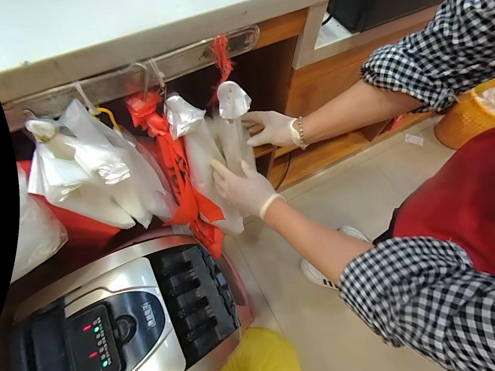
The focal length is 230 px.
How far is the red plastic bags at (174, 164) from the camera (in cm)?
42.8
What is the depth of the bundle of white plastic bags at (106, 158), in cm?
31.6
